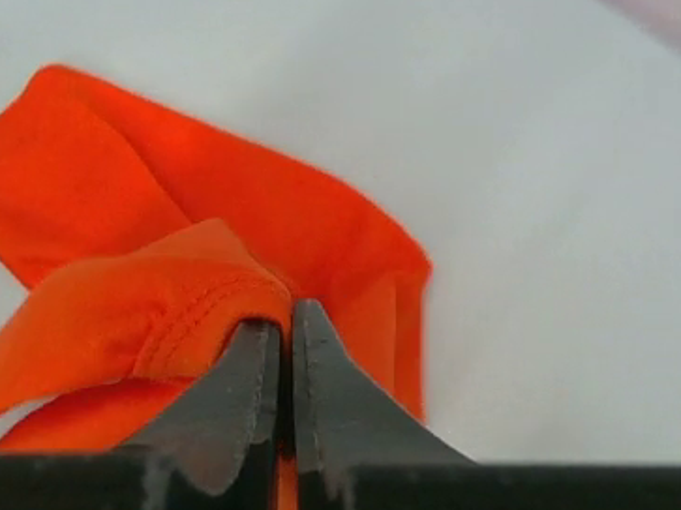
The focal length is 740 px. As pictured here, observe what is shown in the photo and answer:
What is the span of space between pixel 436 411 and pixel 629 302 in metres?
0.147

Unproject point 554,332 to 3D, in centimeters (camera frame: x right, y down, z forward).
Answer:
(13.4, 4.9, 47.1)

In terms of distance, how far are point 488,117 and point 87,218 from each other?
0.918 feet

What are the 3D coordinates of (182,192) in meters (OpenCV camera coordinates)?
(-0.103, -0.041, 0.473)

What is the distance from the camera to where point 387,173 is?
49.7 centimetres

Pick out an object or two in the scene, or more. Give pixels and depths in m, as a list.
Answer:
- cloth (154,194): 0.462 m

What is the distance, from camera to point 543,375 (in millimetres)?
462

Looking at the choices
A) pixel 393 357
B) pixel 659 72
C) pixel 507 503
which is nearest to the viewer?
pixel 507 503

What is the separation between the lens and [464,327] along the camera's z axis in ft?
1.531

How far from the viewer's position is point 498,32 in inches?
21.47

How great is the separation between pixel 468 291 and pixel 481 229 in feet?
0.144

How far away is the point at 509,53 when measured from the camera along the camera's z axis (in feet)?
1.772

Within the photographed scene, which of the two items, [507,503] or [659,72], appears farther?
[659,72]

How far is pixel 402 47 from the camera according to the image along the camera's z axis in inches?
20.98

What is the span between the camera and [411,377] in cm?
44.7

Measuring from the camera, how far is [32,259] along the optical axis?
0.447m

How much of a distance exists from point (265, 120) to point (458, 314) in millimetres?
183

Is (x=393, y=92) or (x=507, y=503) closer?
(x=507, y=503)
